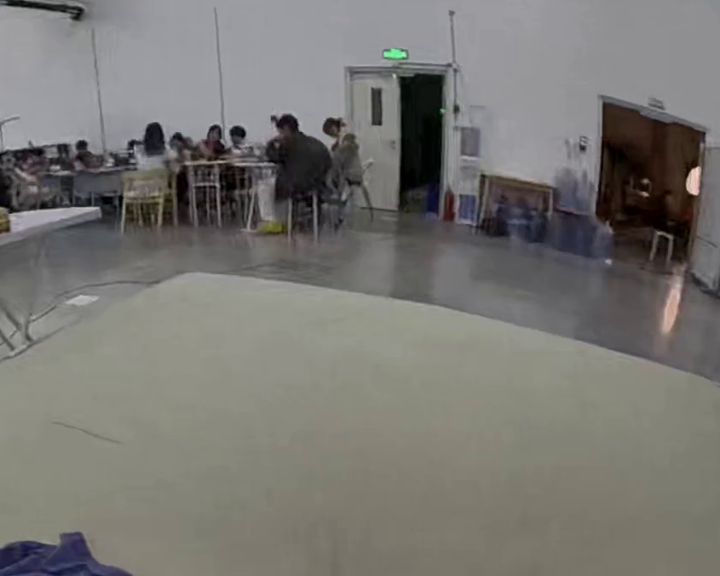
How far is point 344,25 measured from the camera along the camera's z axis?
21.445 ft

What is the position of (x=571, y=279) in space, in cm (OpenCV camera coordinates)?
(207.5, -18.1, 462.0)

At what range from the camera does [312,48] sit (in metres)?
6.706

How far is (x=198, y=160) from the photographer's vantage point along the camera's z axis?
17.744 feet

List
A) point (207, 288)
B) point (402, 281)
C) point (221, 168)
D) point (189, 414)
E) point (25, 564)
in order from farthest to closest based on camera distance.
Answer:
1. point (221, 168)
2. point (402, 281)
3. point (207, 288)
4. point (189, 414)
5. point (25, 564)

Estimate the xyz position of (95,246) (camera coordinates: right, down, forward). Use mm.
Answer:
(-2580, -516, 4389)

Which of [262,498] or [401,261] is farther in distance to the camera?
[401,261]

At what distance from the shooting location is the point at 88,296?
2.803 metres

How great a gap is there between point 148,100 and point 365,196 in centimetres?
389.0

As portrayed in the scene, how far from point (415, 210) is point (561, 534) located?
6943mm

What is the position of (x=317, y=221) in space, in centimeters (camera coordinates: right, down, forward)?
(-43.8, -73.1, 537.6)

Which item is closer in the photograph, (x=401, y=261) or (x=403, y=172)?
(x=401, y=261)

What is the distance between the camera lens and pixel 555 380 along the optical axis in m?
1.009

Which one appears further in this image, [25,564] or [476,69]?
[476,69]

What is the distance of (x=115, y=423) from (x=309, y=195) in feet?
14.808

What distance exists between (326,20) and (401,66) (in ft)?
4.008

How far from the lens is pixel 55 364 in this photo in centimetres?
83.2

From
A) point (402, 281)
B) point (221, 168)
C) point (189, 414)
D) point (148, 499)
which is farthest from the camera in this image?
point (221, 168)

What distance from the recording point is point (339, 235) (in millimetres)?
5167

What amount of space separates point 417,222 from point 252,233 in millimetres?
2456

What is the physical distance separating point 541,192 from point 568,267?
1.351 meters

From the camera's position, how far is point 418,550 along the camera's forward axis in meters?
0.502

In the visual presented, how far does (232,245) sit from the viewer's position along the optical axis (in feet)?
14.541
